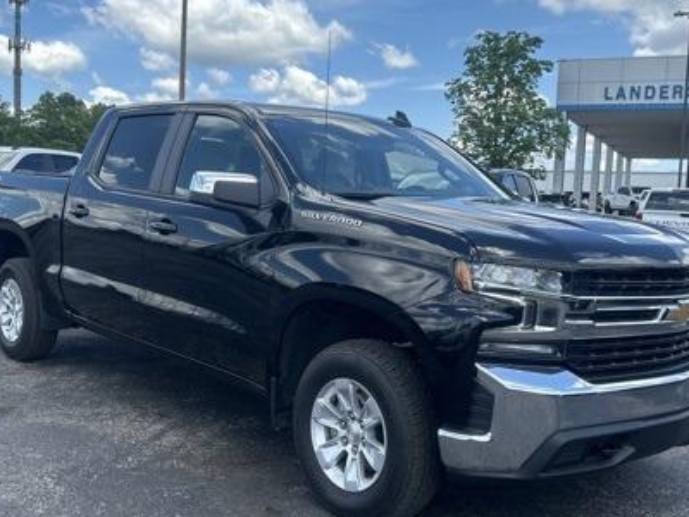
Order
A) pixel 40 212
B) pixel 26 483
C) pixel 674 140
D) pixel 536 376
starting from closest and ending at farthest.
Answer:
1. pixel 536 376
2. pixel 26 483
3. pixel 40 212
4. pixel 674 140

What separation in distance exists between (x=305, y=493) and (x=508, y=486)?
1.08m

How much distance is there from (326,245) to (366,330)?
1.43 feet

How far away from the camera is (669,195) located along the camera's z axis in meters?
17.7

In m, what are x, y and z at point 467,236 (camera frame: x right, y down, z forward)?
(0.51, -0.09, 3.59)

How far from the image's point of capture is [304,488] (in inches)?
172

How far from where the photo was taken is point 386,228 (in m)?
3.81

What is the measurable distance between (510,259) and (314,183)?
4.12ft

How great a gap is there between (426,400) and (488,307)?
0.50 metres

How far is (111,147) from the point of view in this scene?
5.81 m

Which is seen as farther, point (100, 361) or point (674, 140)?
point (674, 140)

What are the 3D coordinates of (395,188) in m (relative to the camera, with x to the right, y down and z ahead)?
(0.28, -0.38, 4.75)

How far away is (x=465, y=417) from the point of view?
3.52 m

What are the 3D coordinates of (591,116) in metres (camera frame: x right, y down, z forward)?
(12.86, -7.39, 45.45)

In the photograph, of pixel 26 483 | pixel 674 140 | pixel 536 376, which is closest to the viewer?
pixel 536 376

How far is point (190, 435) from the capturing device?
513 cm

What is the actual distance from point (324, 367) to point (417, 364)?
1.47 feet

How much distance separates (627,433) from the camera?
11.9 feet

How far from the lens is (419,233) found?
3704mm

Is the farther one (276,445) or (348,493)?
(276,445)

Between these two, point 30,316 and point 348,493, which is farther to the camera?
point 30,316

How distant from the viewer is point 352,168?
4.75 metres

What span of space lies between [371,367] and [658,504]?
1.79m
